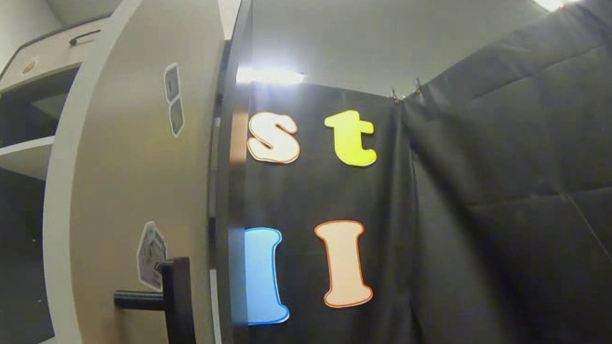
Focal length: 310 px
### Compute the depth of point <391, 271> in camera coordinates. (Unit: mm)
roughly 954 mm

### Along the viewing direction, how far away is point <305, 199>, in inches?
roughly 37.6 in

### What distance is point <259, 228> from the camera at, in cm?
roughly 80.0 cm

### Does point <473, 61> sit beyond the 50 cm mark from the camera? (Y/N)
Y

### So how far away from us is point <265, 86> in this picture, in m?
roughly 1.123 m

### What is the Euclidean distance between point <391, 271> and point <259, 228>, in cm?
roughly 50.6 cm

